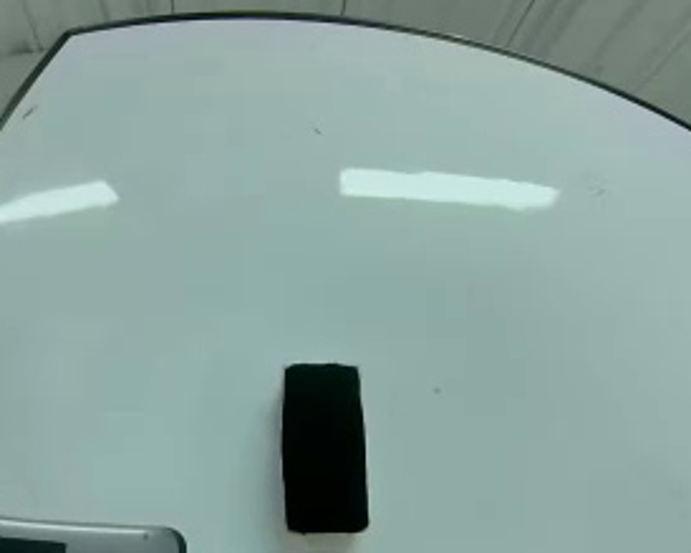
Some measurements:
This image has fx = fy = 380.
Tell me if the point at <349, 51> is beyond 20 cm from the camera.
Yes.
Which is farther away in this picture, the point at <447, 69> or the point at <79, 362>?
point at <447, 69>
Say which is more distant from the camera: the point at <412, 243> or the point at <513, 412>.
point at <412, 243>
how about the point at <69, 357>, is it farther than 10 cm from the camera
Yes.
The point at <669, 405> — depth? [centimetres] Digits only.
28.4
